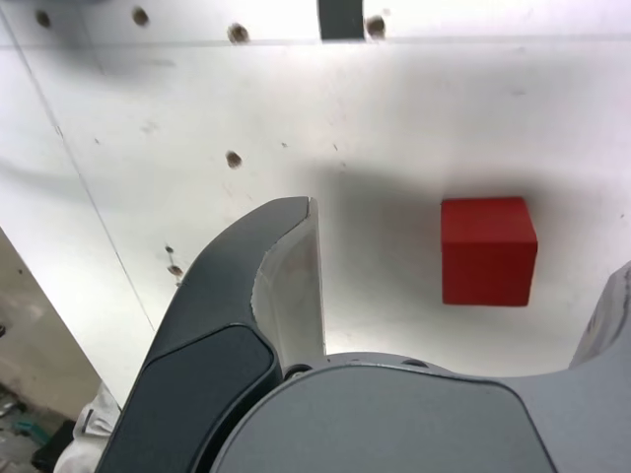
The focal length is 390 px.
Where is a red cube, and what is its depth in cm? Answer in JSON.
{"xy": [487, 234], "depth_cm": 17.2}
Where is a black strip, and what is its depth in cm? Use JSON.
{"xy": [340, 15], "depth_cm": 16.6}
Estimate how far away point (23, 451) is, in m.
2.810
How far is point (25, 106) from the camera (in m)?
0.236
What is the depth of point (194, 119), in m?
0.213
